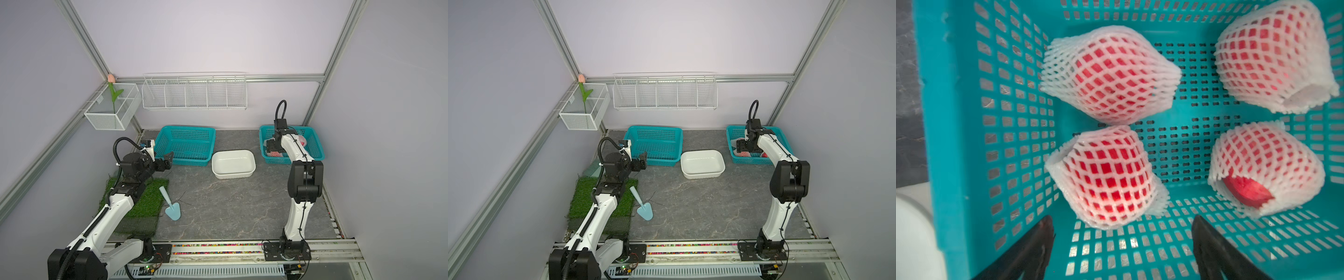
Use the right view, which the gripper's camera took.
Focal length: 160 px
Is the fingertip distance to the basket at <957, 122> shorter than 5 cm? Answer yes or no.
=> no
